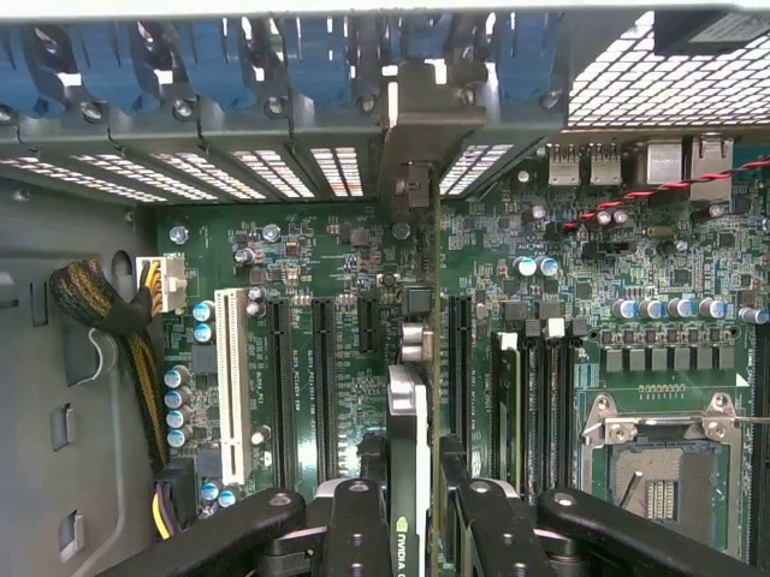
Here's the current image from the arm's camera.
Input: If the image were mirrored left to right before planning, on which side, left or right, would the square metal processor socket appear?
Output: left
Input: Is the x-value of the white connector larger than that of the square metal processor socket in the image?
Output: no
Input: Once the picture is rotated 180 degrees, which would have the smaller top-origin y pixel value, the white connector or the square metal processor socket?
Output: the square metal processor socket
